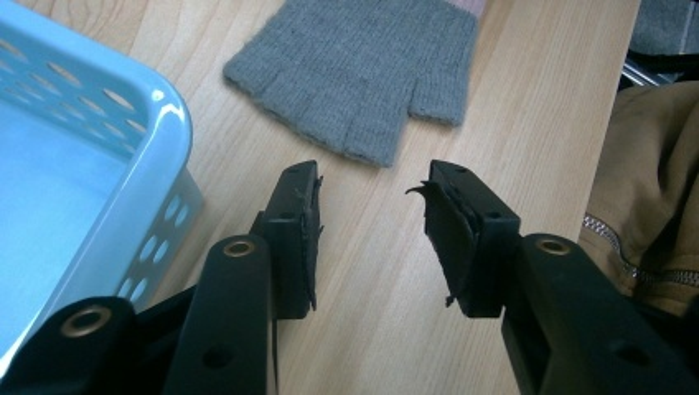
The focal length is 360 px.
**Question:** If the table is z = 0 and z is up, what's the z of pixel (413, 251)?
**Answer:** 0 millimetres.

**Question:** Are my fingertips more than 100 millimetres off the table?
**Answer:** No.

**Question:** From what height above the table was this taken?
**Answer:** 163 millimetres.

